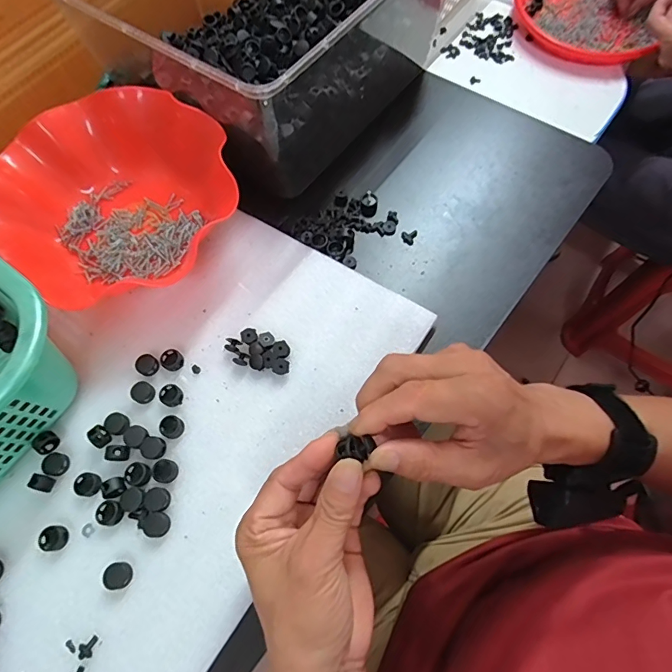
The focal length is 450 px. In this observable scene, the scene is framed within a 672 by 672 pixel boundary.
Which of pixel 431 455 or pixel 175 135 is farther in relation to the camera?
pixel 175 135

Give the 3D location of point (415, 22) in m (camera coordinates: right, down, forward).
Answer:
(0.083, -0.327, 0.469)

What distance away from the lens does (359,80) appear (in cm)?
41.8

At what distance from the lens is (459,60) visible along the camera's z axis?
69.6cm

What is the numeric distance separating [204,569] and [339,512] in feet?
0.45

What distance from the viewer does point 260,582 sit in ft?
0.84

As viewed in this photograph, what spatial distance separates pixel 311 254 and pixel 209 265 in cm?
9.6

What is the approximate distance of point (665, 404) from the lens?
31.9cm

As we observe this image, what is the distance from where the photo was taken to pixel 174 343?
0.39m

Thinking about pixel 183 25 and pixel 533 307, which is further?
pixel 533 307

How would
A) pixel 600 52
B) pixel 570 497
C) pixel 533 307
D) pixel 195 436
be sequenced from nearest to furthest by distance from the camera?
pixel 570 497 → pixel 195 436 → pixel 600 52 → pixel 533 307

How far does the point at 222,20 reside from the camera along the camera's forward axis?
53.0cm

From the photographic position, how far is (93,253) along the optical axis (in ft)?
1.41

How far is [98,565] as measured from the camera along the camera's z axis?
12.71 inches

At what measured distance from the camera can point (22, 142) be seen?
16.96 inches

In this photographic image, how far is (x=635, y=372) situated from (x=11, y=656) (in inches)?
47.55

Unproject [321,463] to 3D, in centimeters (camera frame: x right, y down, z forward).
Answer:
(-0.8, 7.4, 26.1)

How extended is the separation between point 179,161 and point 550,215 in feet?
1.18

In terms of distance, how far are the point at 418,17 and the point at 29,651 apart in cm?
63.8

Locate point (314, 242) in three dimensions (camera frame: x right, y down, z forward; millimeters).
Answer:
(-21, -89, 428)

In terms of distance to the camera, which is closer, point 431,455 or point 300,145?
point 431,455

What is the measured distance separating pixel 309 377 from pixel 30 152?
0.34m

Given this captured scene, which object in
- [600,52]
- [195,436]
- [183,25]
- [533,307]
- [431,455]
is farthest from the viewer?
[533,307]
